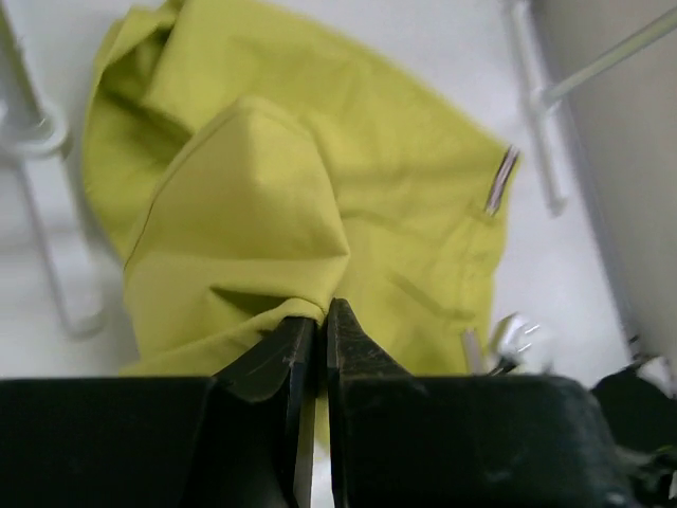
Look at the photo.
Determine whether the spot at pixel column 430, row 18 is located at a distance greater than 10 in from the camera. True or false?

true

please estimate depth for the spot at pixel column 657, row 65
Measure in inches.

25.3 in

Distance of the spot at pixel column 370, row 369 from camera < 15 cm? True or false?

true

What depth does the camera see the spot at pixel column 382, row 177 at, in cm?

50.2 cm

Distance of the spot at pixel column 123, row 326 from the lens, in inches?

15.3 in

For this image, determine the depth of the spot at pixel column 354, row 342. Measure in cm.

9.9 cm

